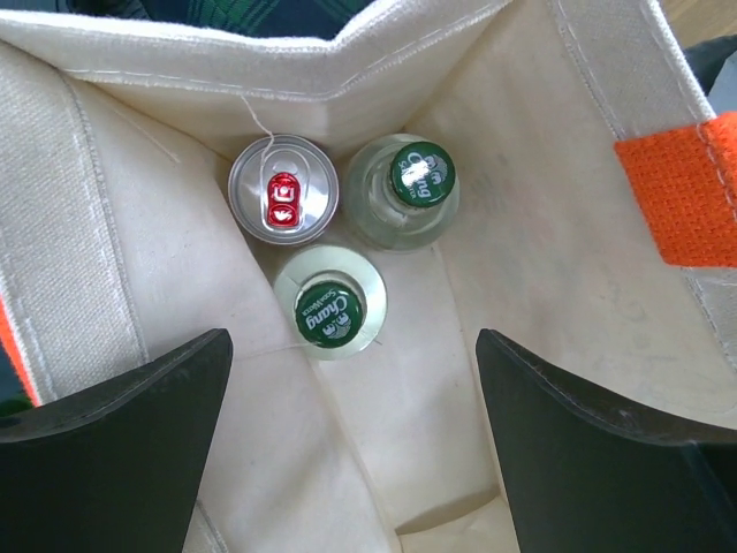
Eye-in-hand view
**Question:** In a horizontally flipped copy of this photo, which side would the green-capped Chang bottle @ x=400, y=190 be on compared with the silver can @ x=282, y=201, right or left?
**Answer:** left

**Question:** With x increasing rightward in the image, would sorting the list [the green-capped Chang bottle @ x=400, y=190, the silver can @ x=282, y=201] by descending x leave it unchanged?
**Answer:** yes

